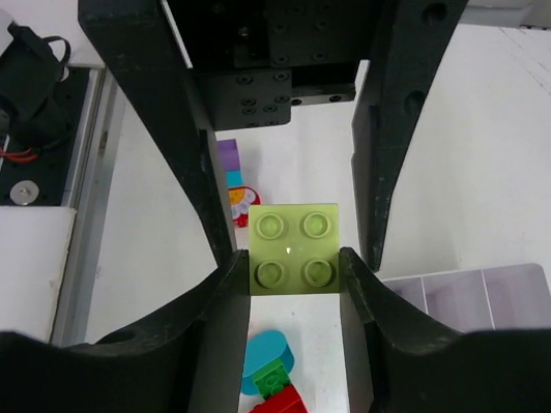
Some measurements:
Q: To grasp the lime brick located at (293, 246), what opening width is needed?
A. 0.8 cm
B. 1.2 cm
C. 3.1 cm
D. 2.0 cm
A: C
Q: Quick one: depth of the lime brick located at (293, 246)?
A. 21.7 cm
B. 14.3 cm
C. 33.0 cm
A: B
